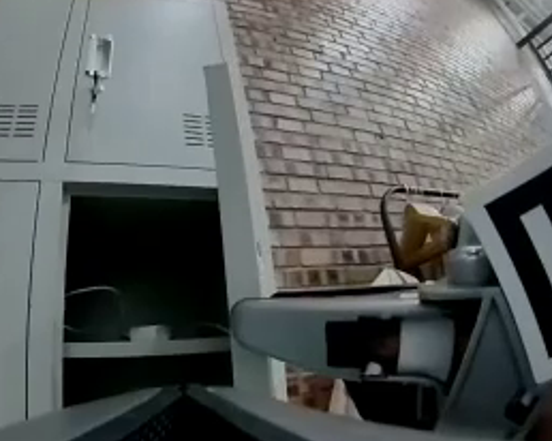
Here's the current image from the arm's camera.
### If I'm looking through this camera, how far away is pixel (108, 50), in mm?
466 millimetres.

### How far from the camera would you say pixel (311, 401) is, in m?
0.841 metres.

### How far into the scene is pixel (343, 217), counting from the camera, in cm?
114.0 centimetres.

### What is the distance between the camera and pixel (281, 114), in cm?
118.5 centimetres.

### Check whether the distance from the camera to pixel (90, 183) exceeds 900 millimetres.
No.

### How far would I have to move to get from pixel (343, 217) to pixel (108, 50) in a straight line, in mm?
887 millimetres.

